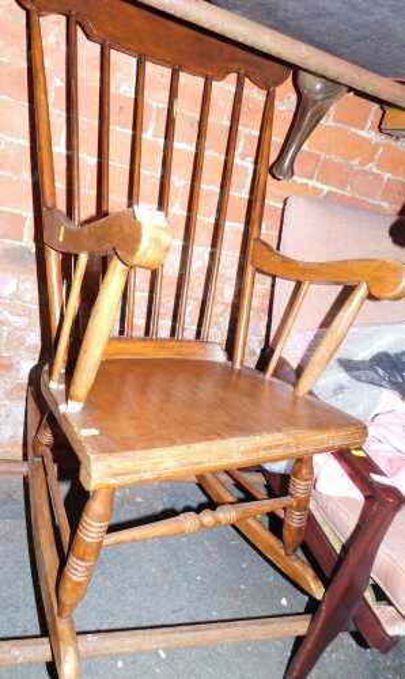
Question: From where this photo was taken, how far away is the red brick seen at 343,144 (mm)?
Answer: 1956 mm.

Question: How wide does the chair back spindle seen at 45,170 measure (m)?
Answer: 0.027 m.

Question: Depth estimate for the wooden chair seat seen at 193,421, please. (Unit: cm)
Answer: 120.3 cm.

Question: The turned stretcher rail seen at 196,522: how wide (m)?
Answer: 0.036 m.

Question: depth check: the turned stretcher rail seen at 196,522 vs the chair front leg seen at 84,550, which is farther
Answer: The turned stretcher rail.

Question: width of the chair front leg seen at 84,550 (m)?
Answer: 0.048 m.

